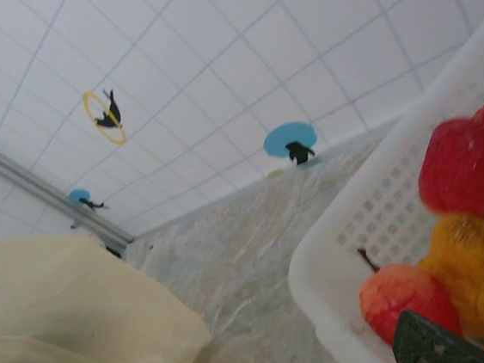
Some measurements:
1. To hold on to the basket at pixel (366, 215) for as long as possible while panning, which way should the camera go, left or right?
right
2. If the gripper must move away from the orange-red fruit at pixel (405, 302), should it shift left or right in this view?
left
